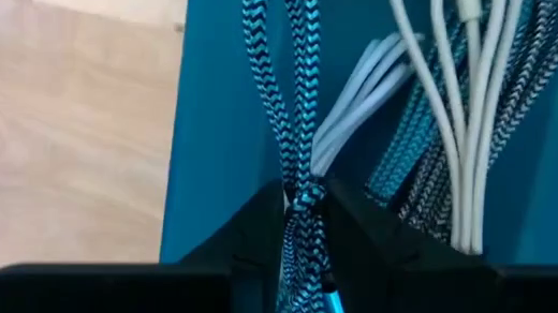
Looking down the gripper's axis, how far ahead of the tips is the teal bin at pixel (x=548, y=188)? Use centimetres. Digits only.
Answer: 1.5
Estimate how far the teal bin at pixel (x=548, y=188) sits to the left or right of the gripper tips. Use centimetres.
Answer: 9.3 right
